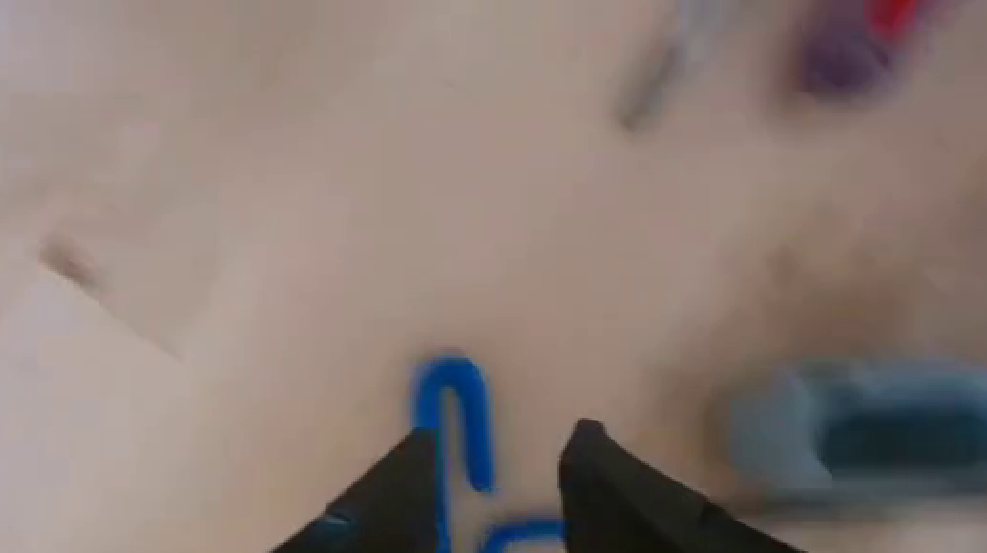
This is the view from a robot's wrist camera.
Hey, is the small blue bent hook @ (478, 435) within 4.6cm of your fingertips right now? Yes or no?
yes
